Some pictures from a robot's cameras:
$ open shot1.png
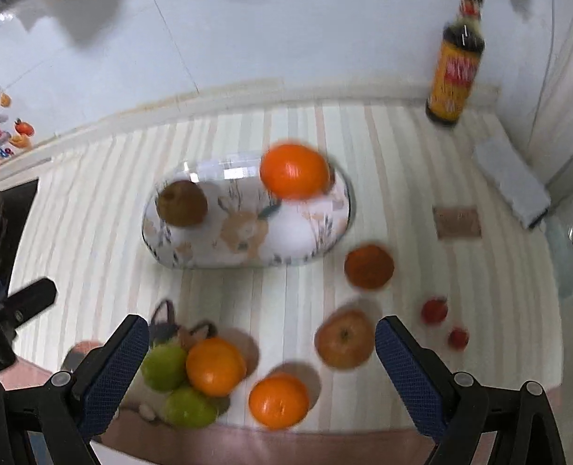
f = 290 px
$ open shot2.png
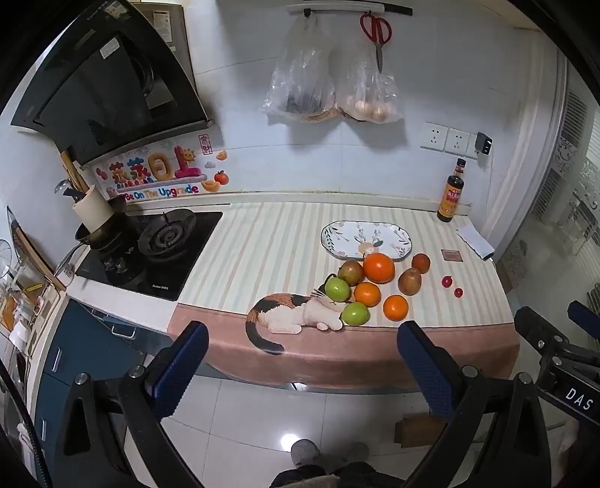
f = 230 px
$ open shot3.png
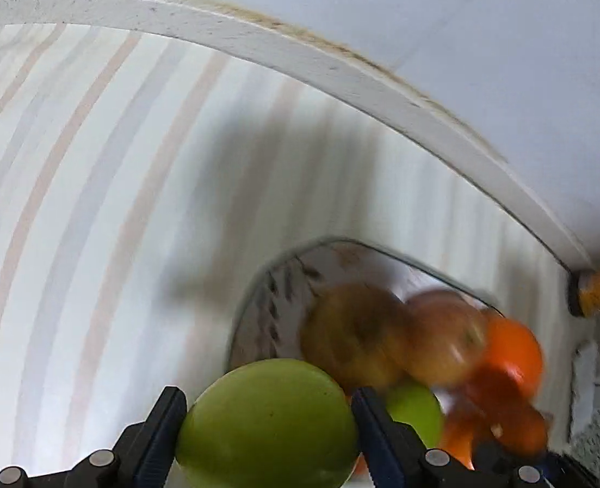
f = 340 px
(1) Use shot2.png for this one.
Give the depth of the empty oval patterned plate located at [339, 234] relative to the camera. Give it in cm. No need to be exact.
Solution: ~71 cm.
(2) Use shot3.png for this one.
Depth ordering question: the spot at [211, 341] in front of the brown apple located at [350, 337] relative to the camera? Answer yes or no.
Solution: No.
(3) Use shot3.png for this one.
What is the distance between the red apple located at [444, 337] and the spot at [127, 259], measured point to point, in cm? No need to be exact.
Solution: ~20 cm.
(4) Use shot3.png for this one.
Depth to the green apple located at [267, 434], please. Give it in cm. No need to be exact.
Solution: ~8 cm.
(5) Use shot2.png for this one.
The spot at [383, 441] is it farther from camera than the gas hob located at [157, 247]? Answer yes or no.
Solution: Yes.
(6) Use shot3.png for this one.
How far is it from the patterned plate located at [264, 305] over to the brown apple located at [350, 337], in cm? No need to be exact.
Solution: ~6 cm.
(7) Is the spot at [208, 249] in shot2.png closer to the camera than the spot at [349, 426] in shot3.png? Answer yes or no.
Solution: No.
